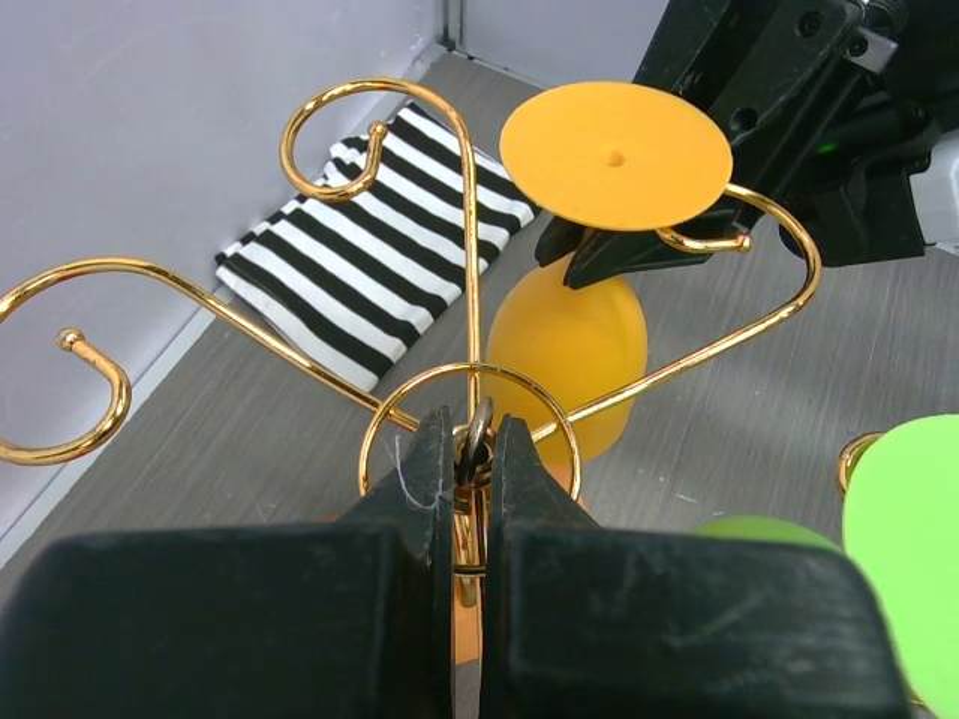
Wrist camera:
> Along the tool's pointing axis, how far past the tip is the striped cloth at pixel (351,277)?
Approximately 12.7 in.
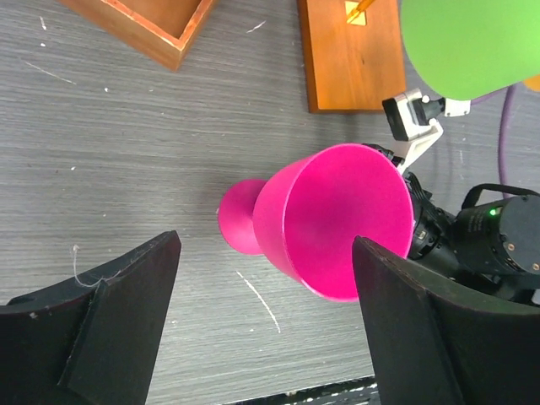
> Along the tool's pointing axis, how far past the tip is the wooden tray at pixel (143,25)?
Approximately 7.1 in.
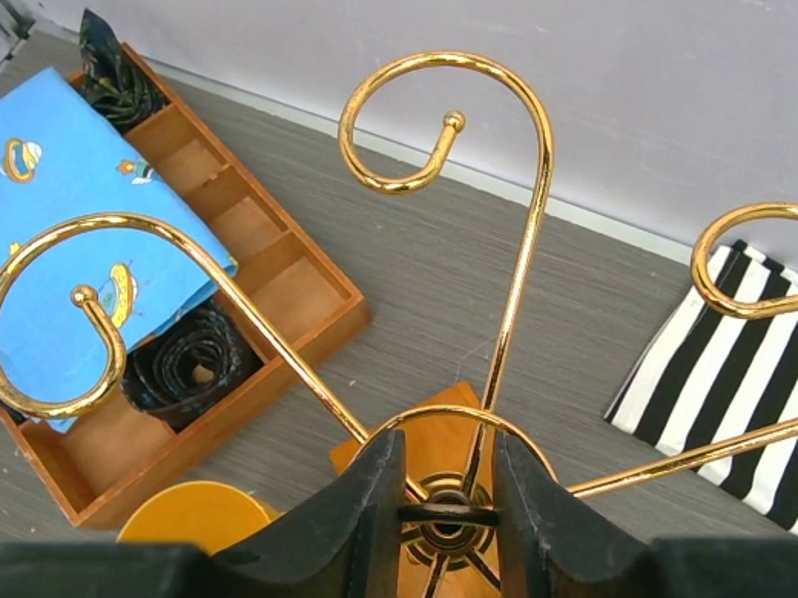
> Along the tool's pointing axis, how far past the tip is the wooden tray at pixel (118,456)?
Approximately 6.7 in.
